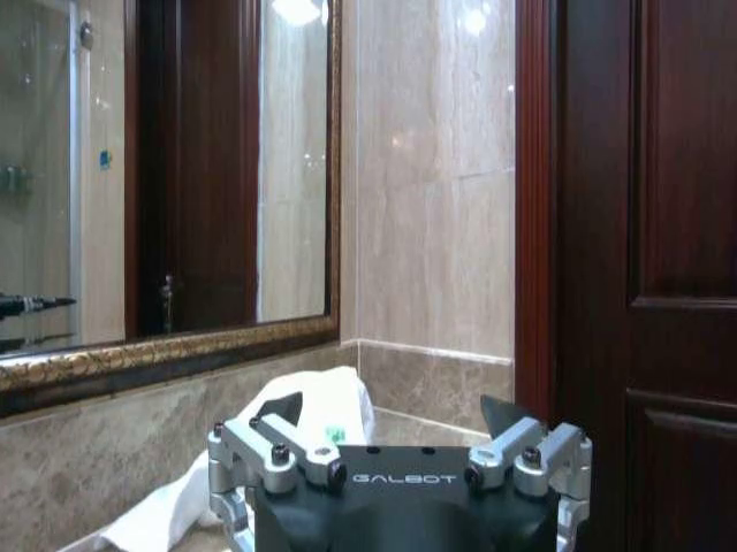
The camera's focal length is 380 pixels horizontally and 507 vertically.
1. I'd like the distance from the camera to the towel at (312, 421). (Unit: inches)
19.1 inches
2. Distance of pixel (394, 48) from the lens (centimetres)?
91.6 centimetres
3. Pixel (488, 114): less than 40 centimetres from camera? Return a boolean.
false
